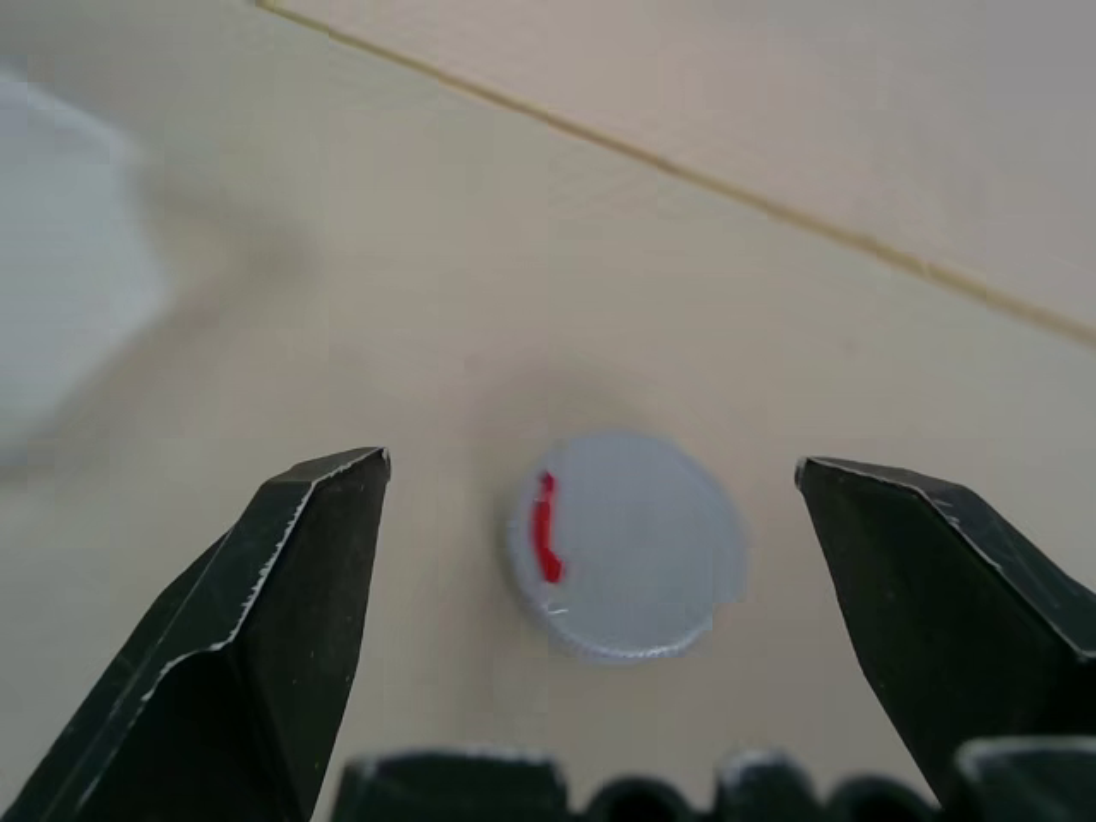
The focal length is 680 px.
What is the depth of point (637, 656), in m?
0.14
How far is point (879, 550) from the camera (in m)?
0.08
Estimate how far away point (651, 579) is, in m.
0.14
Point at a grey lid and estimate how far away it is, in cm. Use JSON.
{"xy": [648, 547], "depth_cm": 14.9}
